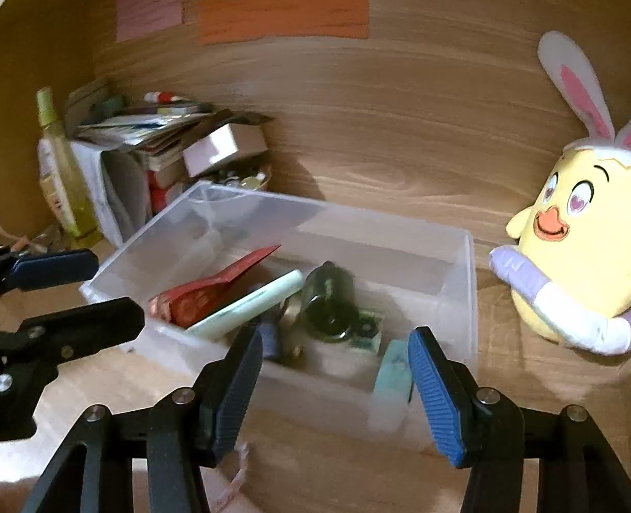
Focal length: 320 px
(1) What's the camera depth reading for the tabletop at (339, 506)?
Solution: About 14.9 centimeters
(2) What's the camera depth reading for the stuffed chick at (601, 244)?
Solution: About 15.3 centimeters
(3) What's the camera depth reading for pixel (393, 136)?
Solution: About 31.6 centimeters
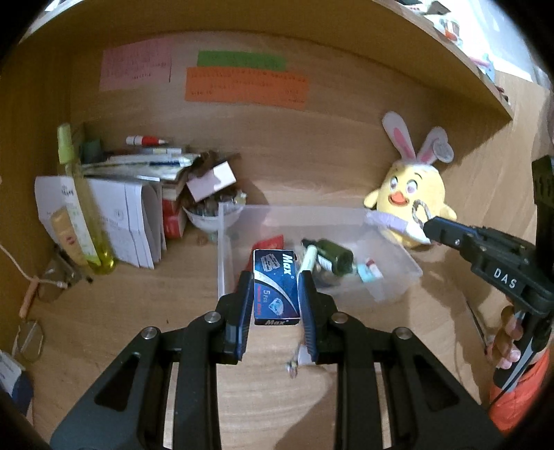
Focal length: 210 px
(4) What's the camera depth reading for pixel (163, 254)?
Solution: About 30.2 centimeters
(5) What's the camera depth reading for the dark green bottle at (334, 256)?
Solution: About 28.0 centimeters
(6) What's the camera depth reading for the white bowl at (208, 221)?
Solution: About 31.1 centimeters
